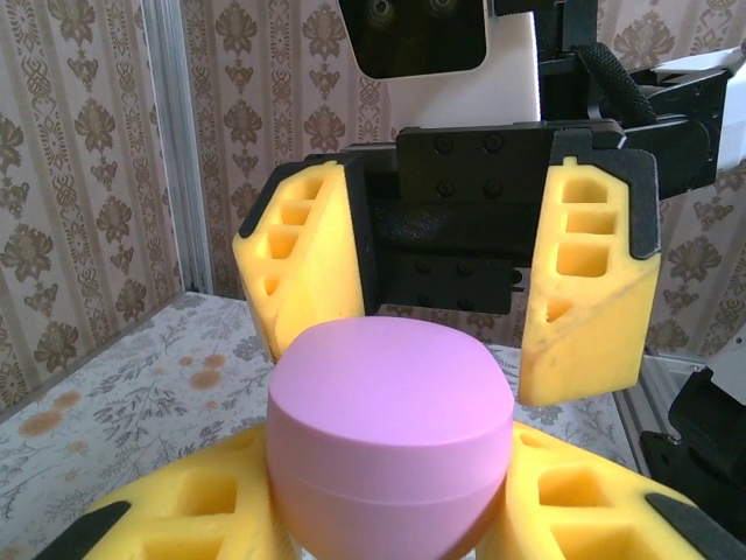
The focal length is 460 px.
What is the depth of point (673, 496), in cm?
6.1
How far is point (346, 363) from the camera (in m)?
0.074
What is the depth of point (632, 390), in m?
0.620
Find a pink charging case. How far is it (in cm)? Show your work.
Location: (389, 408)
Edges: (266, 438), (511, 438)
Apparent size = 511 − 266 = 245 px
True size ≈ 3.5 cm
Distance = focal length × true size / apparent size = 460 × 3.5 / 245 = 6.6 cm
